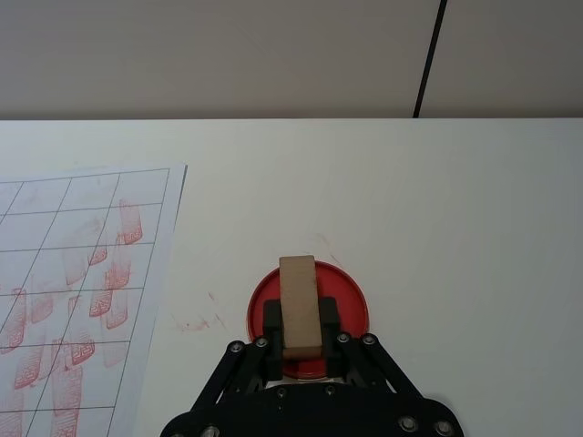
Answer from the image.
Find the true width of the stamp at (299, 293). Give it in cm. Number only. 1.7
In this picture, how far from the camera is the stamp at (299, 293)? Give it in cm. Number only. 17.3
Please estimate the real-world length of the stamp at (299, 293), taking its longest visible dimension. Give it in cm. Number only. 4.9
